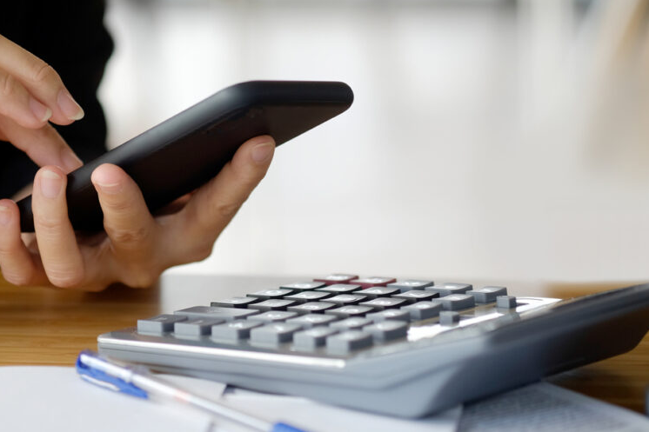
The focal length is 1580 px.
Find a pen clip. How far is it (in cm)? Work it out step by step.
Position in the image: (105, 376)
Endpoints: (77, 360), (147, 398)
Apparent size = √((147 - 77)² + (398 - 360)²) = 80 px
Physical size ≈ 2.8 cm
Distance from the camera = focal length · physical size / apparent size = 1580 · 2.8 / 80 = 55.3 cm
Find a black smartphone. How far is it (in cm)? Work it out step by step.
Position in the image: (203, 142)
Endpoints: (21, 222), (344, 84)
Apparent size = √((344 - 21)² + (222 - 84)²) = 351 px
Physical size ≈ 14.0 cm
Distance from the camera = focal length · physical size / apparent size = 1580 · 14.0 / 351 = 63.0 cm
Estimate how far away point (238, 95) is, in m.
0.587
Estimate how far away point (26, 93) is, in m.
0.644
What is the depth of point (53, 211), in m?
0.655
